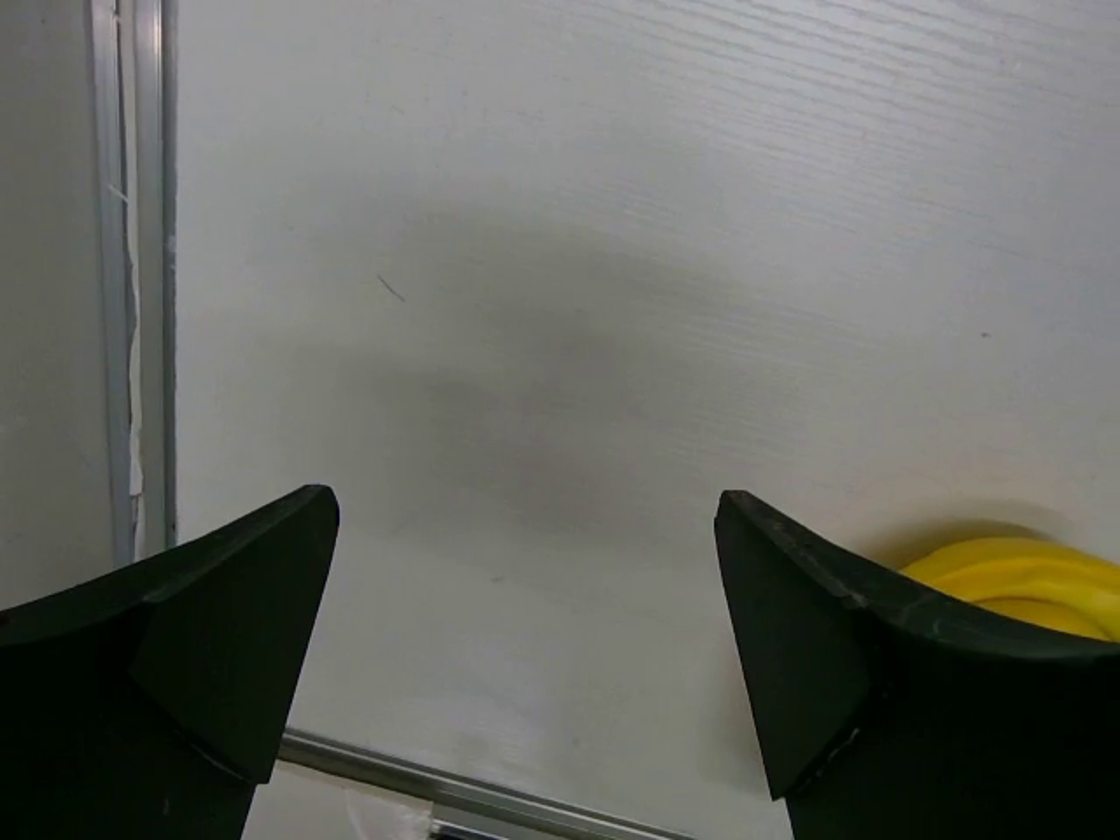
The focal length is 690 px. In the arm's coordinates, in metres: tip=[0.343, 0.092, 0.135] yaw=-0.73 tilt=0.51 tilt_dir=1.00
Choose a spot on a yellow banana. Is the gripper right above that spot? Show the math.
Yellow banana: pixel (1036, 581)
Where the gripper would land: (565, 347)
Offset right in the image ≈ 0.170 m
Offset up in the image ≈ -0.068 m
Image right, in the arm's axes = (cos(yaw), sin(yaw)) = (cos(-0.73), sin(-0.73)) = (0.745, -0.667)
Image up, in the arm's axes = (-sin(yaw), cos(yaw)) = (0.667, 0.745)
Move = offset right * image right + offset up * image up = 0.170 * (0.745, -0.667) + (-0.068) * (0.667, 0.745) = (0.081, -0.164) m
Target = tip + move = (0.343, 0.092) + (0.081, -0.164) = (0.424, -0.072) m
Length of the move = sqrt(0.081^2 + (-0.164)^2) = 0.183 m
Lined up (within 0.02 m)? 0.183 >= 0.02, so no
